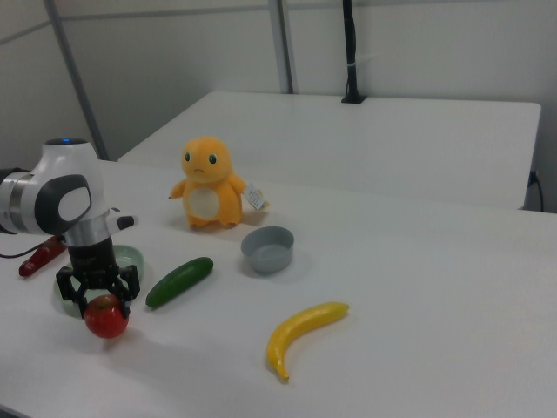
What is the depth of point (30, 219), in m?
0.78
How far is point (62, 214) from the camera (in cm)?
79.9
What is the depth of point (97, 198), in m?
0.90
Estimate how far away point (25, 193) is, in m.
0.78
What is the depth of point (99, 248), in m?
0.93
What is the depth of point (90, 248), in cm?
92.1
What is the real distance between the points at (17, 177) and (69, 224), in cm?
10.3
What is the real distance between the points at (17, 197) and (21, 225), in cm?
4.5
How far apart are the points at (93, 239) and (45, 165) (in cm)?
15.7
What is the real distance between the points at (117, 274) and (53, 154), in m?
0.25
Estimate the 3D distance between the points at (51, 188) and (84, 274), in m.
0.23
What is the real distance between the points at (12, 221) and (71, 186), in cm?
10.0
